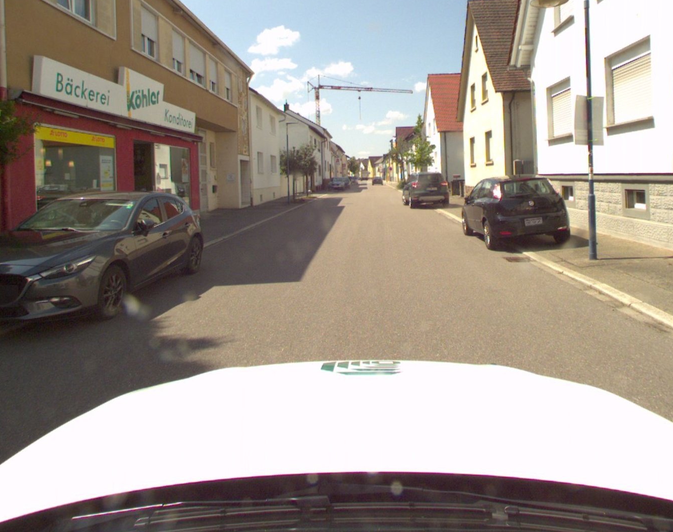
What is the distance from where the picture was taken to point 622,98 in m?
9.48

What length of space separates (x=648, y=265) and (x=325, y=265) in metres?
5.11

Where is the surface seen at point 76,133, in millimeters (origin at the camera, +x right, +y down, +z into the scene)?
(-5845, -2943, 10828)

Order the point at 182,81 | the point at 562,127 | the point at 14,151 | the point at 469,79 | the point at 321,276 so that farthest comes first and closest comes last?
1. the point at 469,79
2. the point at 182,81
3. the point at 562,127
4. the point at 14,151
5. the point at 321,276

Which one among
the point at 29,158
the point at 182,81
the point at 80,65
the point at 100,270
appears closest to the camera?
the point at 100,270

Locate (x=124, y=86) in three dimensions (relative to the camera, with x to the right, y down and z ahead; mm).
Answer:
(-5529, -4629, 12340)

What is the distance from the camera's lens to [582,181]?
11.7 meters

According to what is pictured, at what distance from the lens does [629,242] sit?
9.32m

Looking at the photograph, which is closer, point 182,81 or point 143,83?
point 143,83

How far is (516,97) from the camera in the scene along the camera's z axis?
1817cm

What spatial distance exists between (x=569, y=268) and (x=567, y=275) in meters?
0.37

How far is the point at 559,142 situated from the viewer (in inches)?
500

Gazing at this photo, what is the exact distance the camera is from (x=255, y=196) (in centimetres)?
2829

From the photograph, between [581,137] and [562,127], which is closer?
[581,137]

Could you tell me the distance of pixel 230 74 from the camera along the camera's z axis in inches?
918

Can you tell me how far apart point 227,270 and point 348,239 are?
13.0 feet

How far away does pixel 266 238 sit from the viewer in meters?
13.3

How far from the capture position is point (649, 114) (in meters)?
8.61

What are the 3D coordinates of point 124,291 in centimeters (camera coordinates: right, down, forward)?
(-259, 28, 623)

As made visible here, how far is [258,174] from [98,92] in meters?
17.8

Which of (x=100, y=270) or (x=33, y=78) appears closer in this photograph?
(x=100, y=270)

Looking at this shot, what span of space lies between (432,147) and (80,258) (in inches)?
1283

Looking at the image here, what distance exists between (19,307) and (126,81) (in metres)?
9.13
